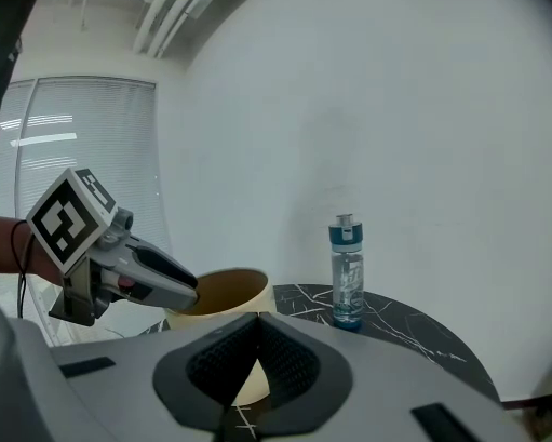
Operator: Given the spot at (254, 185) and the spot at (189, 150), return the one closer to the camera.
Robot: spot at (254, 185)
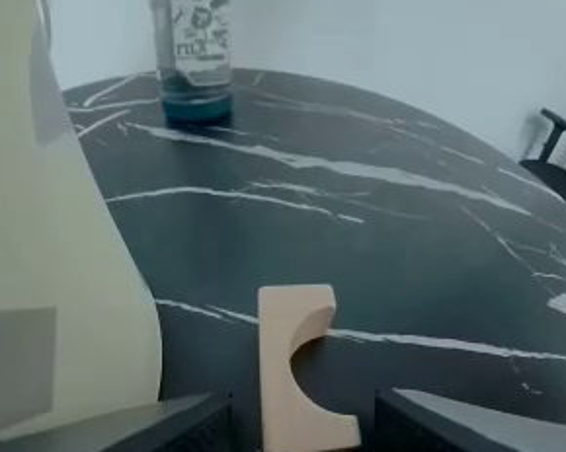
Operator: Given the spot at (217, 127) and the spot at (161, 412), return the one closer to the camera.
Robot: spot at (161, 412)
